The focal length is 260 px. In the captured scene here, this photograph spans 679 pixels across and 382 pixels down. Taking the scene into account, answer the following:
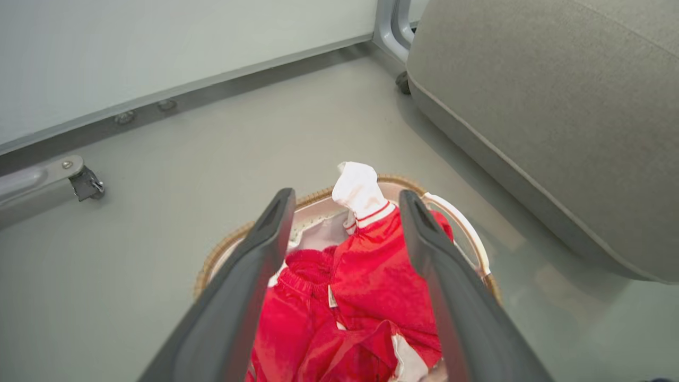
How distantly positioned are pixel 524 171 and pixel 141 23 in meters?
0.736

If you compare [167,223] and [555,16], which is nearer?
[555,16]

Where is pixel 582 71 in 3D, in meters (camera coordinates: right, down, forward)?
(0.305, -0.164, 0.307)

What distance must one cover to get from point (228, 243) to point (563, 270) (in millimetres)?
576

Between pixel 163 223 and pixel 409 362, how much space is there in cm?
48.3

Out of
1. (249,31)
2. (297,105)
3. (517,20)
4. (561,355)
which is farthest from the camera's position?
(297,105)

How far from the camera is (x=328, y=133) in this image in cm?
62.4

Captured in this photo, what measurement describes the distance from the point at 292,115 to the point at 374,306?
0.518 meters

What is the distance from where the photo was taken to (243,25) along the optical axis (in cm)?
54.7

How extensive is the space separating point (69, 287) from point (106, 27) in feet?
1.518

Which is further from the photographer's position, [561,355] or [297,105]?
[297,105]

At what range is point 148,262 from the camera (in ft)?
1.455

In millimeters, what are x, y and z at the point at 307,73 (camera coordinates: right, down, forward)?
(-96, -373, 745)

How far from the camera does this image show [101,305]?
40.2cm

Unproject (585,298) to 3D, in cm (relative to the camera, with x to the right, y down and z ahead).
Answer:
(43.6, 17.5, 43.3)

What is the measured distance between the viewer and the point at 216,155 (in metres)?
0.575

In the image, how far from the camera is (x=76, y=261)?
43.5 centimetres

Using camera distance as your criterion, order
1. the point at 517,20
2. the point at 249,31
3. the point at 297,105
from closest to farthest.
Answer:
the point at 517,20
the point at 249,31
the point at 297,105

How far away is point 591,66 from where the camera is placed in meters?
0.298

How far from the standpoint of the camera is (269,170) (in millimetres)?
560

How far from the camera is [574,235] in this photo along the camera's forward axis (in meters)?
0.402

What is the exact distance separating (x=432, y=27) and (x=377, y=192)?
1.154ft

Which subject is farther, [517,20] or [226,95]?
[226,95]
